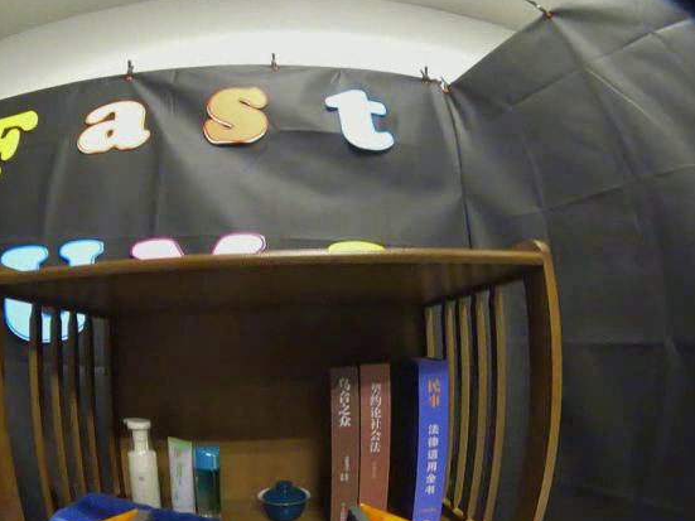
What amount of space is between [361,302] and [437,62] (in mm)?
1561

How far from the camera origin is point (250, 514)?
488mm

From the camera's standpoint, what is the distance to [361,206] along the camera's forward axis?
1175mm

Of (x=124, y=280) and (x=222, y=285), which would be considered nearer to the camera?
(x=124, y=280)

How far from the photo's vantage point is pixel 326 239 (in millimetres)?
1110

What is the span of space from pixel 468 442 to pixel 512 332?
53.6cm

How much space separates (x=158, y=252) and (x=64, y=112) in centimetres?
76.9

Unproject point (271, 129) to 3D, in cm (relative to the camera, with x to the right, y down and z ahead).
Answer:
(-21.1, -48.2, 123.5)

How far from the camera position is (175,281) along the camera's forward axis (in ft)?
1.224

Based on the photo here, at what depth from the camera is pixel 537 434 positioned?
1.103 ft

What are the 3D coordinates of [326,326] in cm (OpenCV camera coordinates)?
(-3.4, 12.3, 67.0)

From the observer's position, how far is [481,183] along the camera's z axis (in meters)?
1.260

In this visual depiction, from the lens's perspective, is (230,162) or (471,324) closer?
(471,324)

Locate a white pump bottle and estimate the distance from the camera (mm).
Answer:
(140, 464), 447 mm

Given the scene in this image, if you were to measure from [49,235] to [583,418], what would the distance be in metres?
1.479

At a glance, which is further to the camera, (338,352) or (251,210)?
(251,210)

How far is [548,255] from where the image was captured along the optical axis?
37.9 cm

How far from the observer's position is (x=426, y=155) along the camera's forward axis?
1.316 meters

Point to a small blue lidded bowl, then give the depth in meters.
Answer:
(285,501), 0.463 meters
